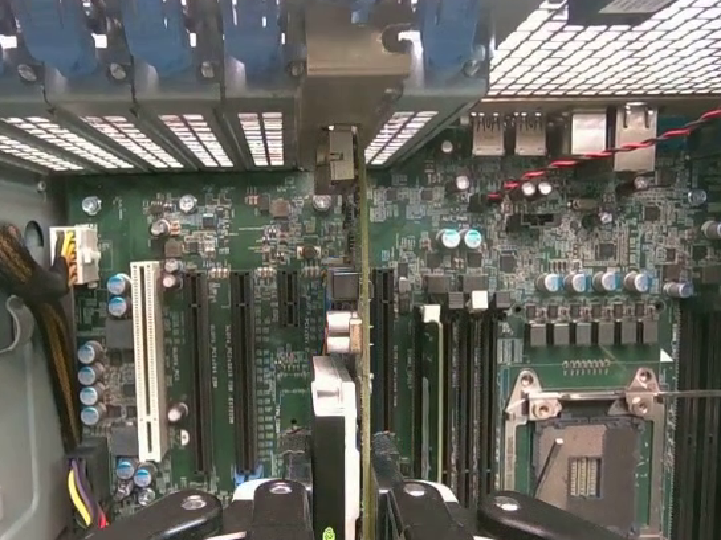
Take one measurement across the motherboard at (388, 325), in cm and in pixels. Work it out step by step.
Real size ≈ 27.7 cm
Edges: (74, 306), (679, 344)
Apparent size = √((679 - 74)² + (344 - 306)²) = 606 px
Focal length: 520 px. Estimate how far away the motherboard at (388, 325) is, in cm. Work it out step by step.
Depth = focal length × real size / apparent size = 520 × 27.7 / 606 = 23.8 cm
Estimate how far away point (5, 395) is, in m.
0.188
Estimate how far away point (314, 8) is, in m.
0.112
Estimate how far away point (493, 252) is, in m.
0.234
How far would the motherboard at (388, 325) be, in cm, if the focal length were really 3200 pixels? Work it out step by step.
Depth = focal length × real size / apparent size = 3200 × 27.7 / 606 = 146.3 cm
